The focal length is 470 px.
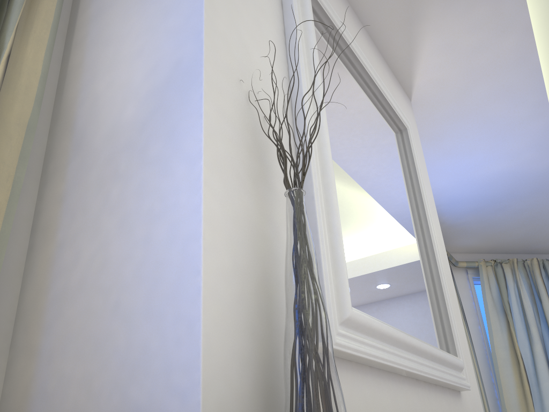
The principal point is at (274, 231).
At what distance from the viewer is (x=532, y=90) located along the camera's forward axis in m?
2.04

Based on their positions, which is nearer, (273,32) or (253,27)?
(253,27)

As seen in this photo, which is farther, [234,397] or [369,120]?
[369,120]

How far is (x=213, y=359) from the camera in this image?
0.52 m

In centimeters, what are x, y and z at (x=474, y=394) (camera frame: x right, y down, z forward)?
(63, 51, 148)

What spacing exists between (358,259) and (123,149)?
0.49 m

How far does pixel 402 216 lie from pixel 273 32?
635 millimetres

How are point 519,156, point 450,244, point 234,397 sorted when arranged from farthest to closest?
point 450,244, point 519,156, point 234,397

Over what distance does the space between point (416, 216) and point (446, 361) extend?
47cm

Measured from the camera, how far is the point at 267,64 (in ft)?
2.86

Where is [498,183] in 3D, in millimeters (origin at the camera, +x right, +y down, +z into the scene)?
(1297, -279, 2745)

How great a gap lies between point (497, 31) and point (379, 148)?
0.82 m

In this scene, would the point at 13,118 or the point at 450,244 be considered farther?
the point at 450,244

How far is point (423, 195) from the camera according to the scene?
1528 mm

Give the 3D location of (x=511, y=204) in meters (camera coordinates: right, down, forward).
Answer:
(1.50, -0.17, 2.99)

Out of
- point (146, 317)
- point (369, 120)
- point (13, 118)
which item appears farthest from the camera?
point (369, 120)

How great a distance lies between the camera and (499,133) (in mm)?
2310

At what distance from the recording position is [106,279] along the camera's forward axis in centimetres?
64

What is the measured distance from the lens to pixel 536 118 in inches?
87.4

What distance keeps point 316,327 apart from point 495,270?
3428 millimetres

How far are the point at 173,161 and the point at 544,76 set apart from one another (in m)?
2.44

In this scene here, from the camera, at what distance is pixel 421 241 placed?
4.71ft

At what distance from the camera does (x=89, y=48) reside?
915 millimetres
